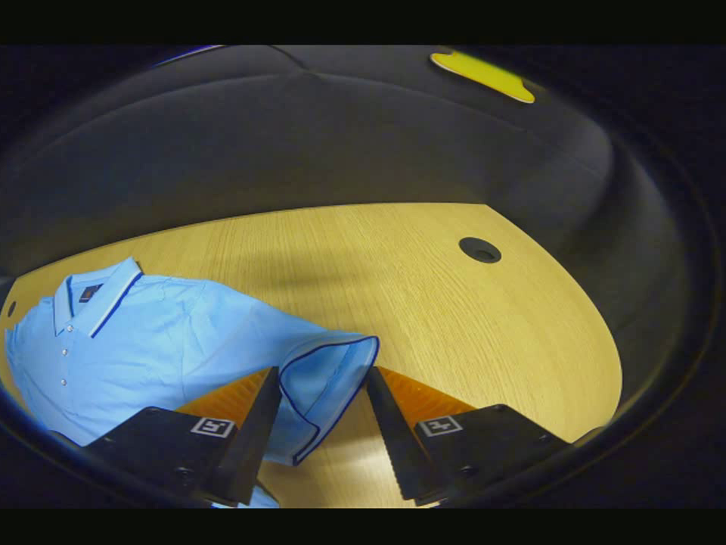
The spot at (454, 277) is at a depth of 9 in.
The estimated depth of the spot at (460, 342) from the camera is 7 in.
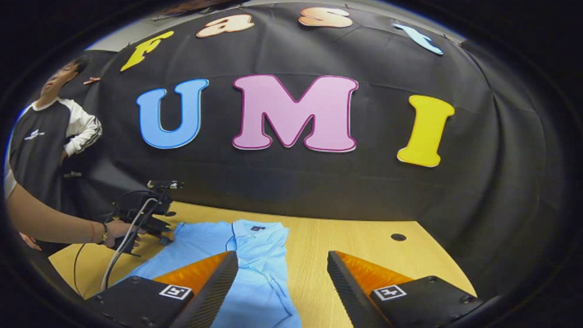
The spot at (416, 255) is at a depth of 14 in.
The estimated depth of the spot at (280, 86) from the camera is 19 in.
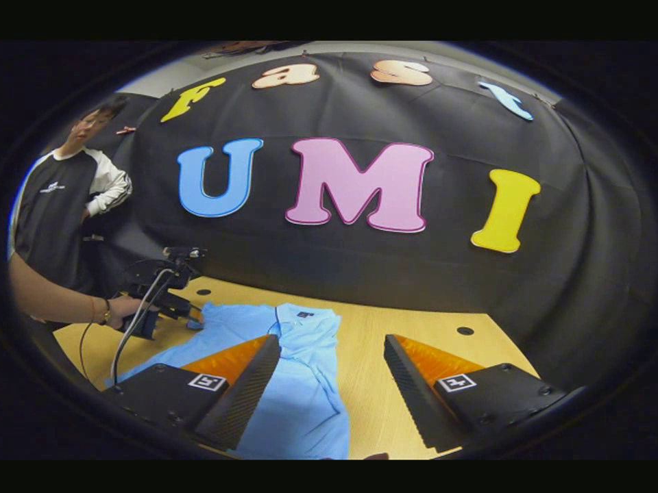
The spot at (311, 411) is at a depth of 9 in.
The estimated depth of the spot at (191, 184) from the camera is 22 in.
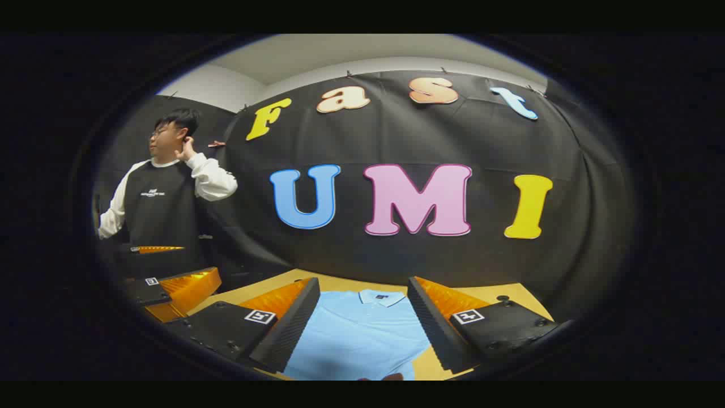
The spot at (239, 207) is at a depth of 25 in.
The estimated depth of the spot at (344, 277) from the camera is 29 in.
